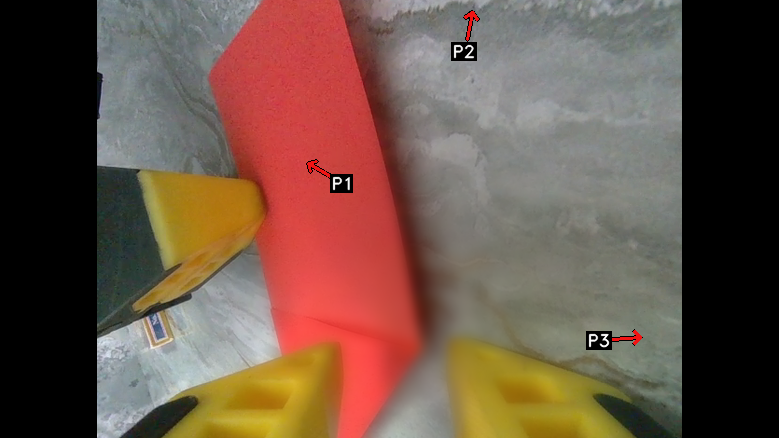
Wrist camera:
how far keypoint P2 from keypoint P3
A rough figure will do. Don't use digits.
sixty-eight millimetres
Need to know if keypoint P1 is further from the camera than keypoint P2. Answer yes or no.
yes
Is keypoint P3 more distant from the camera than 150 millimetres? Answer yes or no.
no
